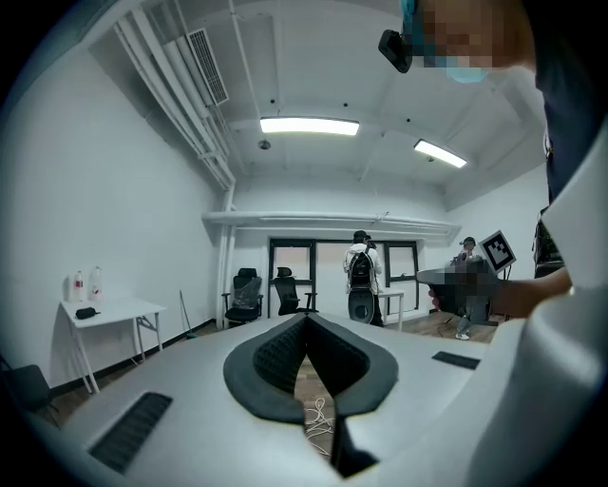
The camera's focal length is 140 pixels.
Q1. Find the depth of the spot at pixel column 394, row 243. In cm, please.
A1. approximately 333.0 centimetres

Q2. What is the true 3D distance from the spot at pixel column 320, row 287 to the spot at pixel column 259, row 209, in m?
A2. approximately 2.095 metres

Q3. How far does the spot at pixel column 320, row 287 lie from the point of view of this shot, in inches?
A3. approximately 119.7 inches

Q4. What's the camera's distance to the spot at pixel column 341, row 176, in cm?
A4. approximately 310.9 centimetres

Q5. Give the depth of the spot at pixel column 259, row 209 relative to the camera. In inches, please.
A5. approximately 110.8 inches

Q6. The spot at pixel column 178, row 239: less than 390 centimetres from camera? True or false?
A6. true

